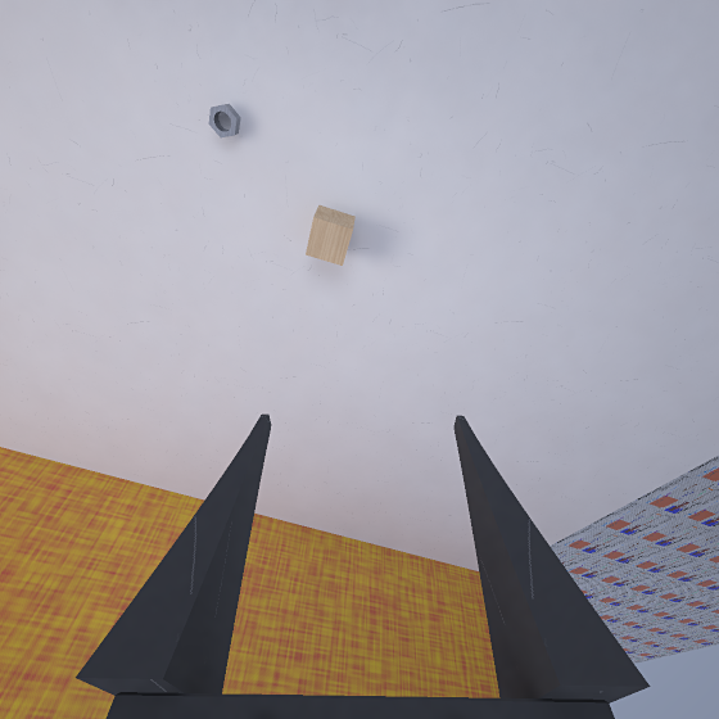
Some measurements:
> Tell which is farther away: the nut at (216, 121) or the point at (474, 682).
The point at (474, 682) is the more distant one.
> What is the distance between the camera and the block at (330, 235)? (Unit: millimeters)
295 millimeters, roughly.
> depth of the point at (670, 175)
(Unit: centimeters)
It's about 28.5 centimeters away.
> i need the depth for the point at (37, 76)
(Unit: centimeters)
Somewhere near 26.4 centimeters.
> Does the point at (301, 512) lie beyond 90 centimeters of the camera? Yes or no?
no
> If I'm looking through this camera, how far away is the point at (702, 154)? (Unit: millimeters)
It's about 275 millimeters away.
